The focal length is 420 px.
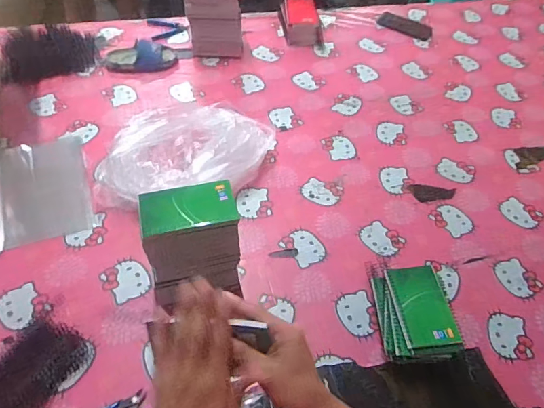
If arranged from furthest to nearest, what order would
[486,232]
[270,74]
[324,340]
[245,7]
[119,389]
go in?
[245,7], [270,74], [486,232], [324,340], [119,389]

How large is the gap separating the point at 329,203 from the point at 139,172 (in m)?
0.382

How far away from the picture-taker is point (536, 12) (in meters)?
1.494

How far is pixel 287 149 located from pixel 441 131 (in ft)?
1.336

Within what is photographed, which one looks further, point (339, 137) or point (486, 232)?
point (339, 137)

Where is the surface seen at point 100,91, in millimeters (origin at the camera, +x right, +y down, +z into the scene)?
(-427, -281, 1057)

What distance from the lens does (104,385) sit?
62.2 centimetres

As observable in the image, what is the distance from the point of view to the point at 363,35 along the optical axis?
1.302 meters

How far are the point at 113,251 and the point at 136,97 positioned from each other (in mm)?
454

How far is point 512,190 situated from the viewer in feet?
3.040

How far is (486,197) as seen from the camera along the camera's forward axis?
3.015 ft

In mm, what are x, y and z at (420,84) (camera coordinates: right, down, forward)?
(424, -340, 1180)

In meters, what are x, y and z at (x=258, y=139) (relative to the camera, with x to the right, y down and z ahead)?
(-0.028, -0.131, 0.857)

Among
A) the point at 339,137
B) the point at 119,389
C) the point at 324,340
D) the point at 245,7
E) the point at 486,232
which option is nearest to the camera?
the point at 119,389

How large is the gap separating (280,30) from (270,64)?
0.506ft

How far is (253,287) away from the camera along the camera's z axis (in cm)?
73.5

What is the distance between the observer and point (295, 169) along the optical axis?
920mm

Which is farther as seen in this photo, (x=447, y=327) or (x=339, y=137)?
(x=339, y=137)

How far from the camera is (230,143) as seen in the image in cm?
81.4

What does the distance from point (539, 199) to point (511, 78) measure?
494mm

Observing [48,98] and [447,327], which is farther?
[48,98]

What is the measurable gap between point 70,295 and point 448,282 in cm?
67.4

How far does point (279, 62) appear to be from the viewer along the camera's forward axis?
1193mm
